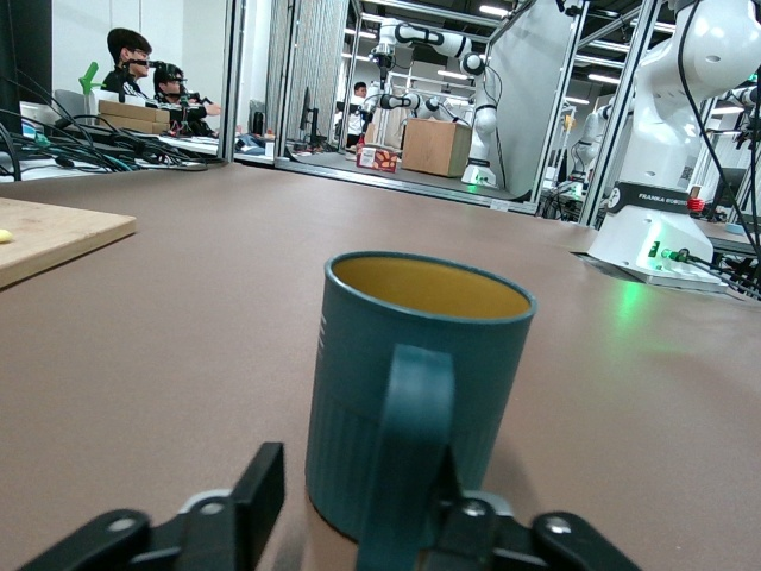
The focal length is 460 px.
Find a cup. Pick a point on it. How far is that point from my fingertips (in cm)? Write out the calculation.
Where the fingertips would meet: pixel (355, 465), depth ≈ 16.4 cm
Cup: pixel (421, 342), depth ≈ 13.0 cm
Forward = object depth − fingertip depth = 13.0 − 16.4 = -3.4 cm
Right of the fingertips ≈ 2.1 cm
Down from the fingertips ≈ -4.8 cm
Total distance = √(forward² + right² + down²) = √((-3.4)² + 2.1² + (-4.8)²) = 6.2 cm
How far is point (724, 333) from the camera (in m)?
0.531
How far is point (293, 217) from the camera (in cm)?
76.7
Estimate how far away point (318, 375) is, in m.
0.168
